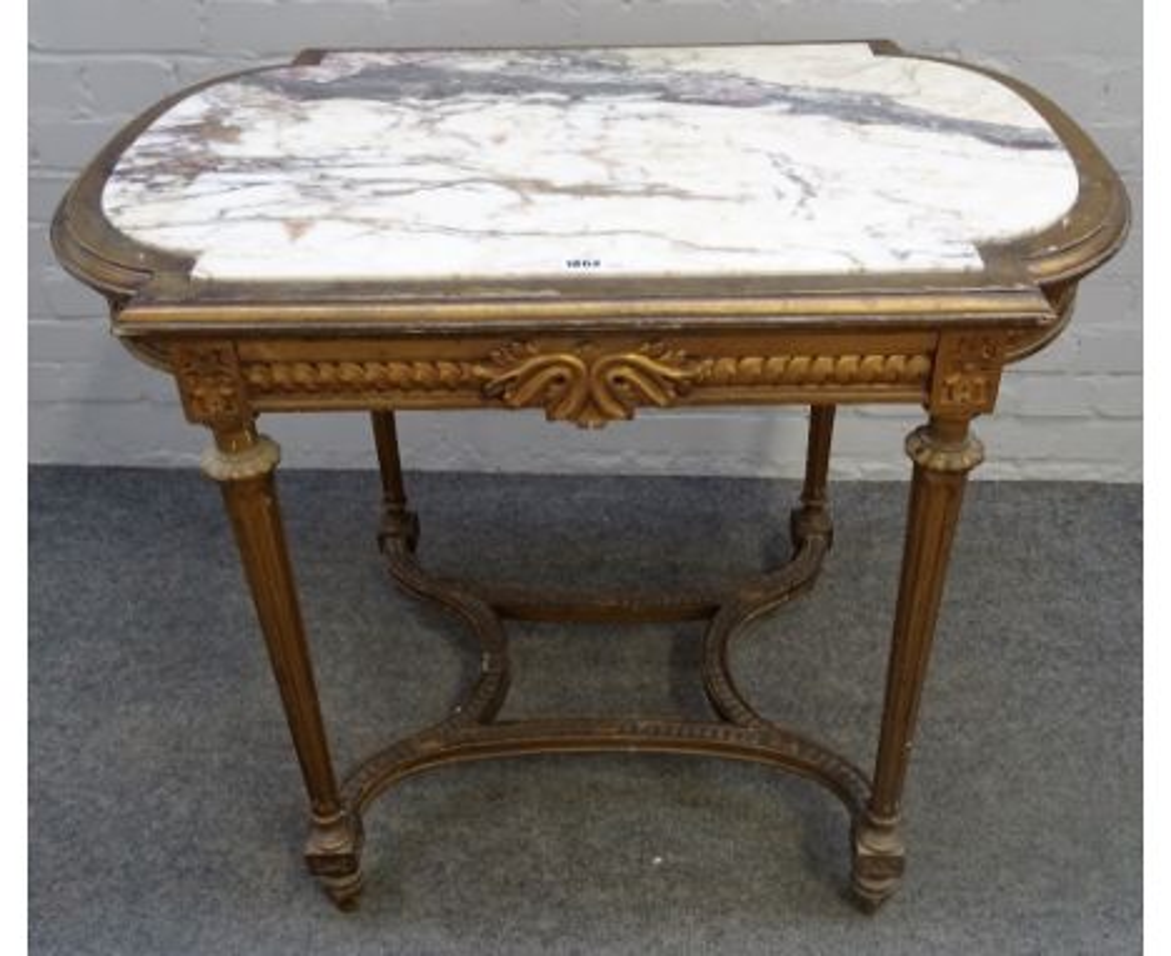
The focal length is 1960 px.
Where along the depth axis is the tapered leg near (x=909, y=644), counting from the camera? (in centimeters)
188.3 cm
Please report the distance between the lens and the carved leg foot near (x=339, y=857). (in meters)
2.055 m
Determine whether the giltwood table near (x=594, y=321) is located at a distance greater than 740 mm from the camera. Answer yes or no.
yes
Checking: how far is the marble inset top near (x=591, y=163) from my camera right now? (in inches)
72.6 in
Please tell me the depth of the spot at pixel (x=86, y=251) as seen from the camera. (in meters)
1.739 m
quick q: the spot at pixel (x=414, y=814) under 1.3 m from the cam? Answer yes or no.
no
